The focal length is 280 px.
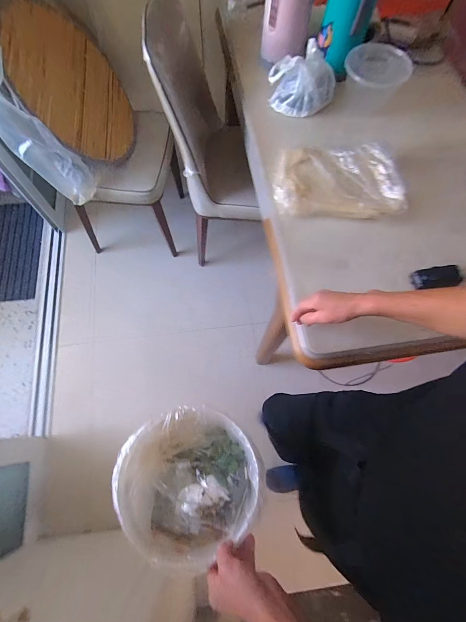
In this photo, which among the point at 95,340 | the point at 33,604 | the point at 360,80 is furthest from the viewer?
the point at 95,340

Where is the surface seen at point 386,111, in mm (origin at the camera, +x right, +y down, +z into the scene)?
(440, -566, 868)

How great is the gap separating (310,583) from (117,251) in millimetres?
1738

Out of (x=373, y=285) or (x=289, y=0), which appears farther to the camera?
(x=289, y=0)

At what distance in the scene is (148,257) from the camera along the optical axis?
1.72 meters

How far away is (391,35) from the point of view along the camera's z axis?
1009 millimetres

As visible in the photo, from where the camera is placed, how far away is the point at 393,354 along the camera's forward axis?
0.62m

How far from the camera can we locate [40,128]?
3.039 ft

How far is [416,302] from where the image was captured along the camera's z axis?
447 millimetres

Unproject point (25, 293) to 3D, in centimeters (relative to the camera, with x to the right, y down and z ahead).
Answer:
(-114.2, -8.9, 151.4)

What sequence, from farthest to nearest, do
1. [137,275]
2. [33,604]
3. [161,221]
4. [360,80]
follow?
[137,275]
[161,221]
[360,80]
[33,604]

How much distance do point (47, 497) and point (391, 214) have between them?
146.8 cm

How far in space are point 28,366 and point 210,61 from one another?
4.891 ft

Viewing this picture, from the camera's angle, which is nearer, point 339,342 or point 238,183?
point 339,342

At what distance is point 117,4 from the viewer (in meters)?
1.12

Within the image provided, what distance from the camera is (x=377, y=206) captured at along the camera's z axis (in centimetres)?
70.9

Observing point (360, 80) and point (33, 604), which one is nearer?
point (33, 604)

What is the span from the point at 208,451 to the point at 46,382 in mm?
1172

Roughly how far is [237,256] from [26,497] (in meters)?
1.34

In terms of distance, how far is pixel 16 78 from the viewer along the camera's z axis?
91.8 centimetres

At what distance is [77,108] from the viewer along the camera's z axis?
3.465 feet

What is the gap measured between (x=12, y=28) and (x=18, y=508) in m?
1.53

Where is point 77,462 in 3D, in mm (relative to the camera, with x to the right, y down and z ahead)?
(-637, 623, 1071)
